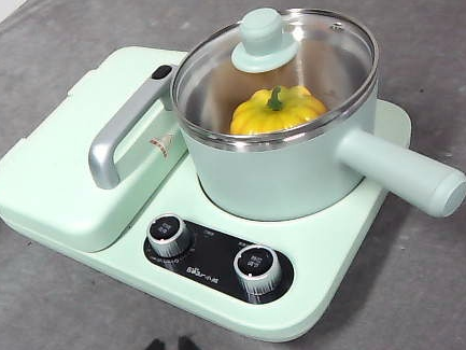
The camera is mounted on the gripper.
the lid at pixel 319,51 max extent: 15.5 cm
